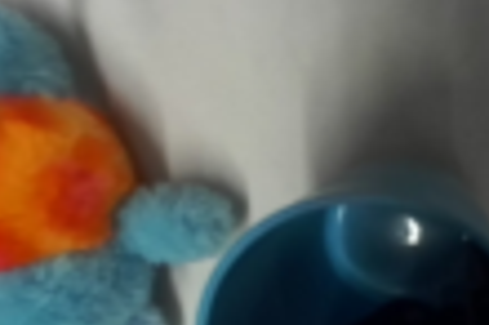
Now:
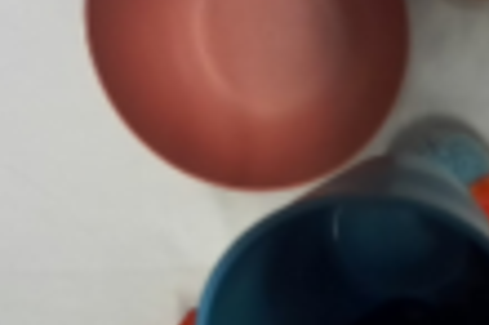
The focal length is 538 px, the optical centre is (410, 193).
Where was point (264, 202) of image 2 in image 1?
out of view
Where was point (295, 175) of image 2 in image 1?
out of view
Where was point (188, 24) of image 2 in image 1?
out of view
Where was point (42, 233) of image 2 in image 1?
out of view
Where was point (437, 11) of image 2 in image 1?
out of view
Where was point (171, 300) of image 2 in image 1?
out of view
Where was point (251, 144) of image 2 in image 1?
out of view
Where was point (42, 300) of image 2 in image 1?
out of view
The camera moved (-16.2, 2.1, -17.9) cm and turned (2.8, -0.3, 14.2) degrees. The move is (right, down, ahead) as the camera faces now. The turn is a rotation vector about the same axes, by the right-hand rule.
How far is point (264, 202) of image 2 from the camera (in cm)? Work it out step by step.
Same point in image 1: out of view, so can't triangulate
Depth by eye ≈ 37.6 cm
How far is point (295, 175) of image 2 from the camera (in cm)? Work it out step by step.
Same point in image 1: out of view, so can't triangulate
Depth by eye ≈ 32.1 cm
